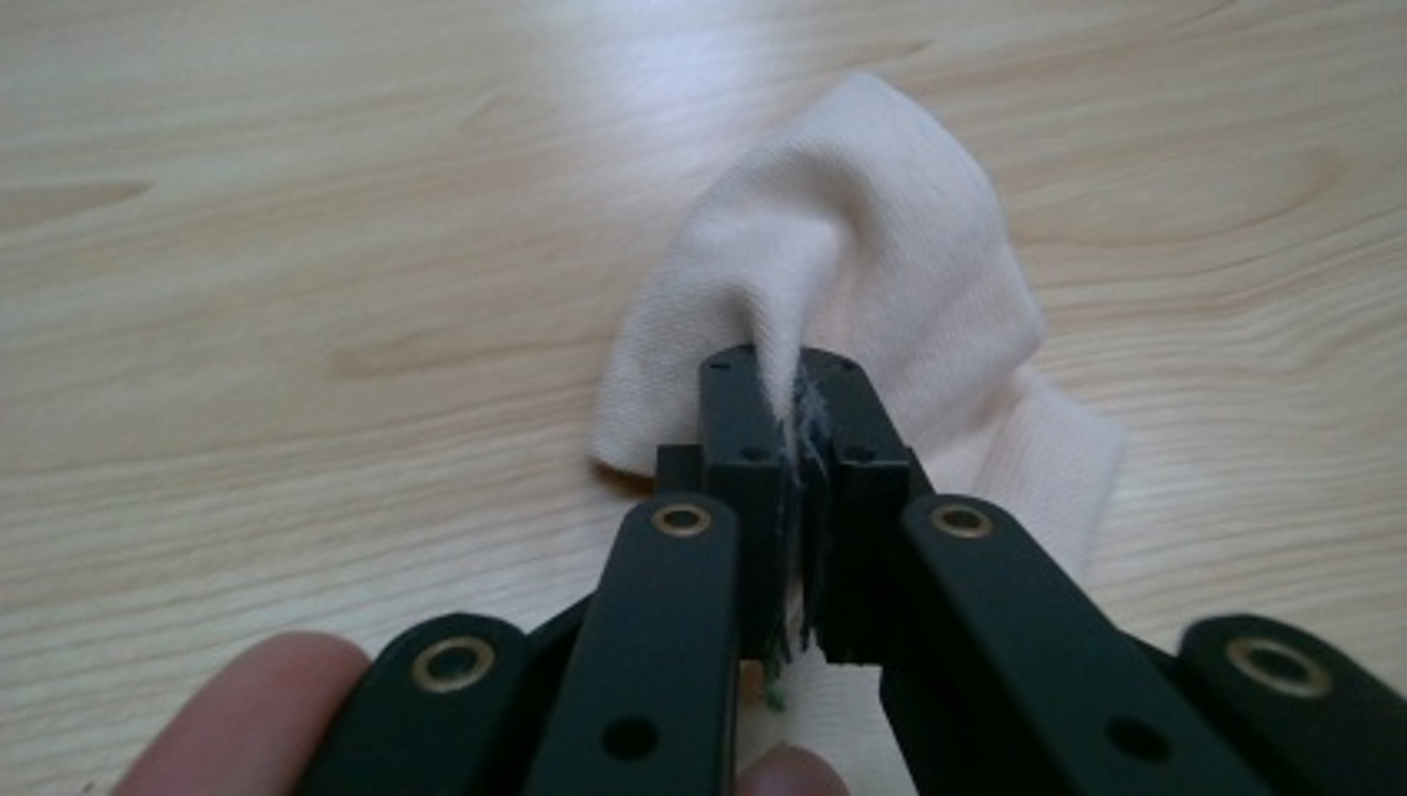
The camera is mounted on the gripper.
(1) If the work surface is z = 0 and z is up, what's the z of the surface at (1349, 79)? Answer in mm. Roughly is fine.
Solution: Its height is 0 millimeters.
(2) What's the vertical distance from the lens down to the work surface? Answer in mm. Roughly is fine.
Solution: It's 107 millimeters up.
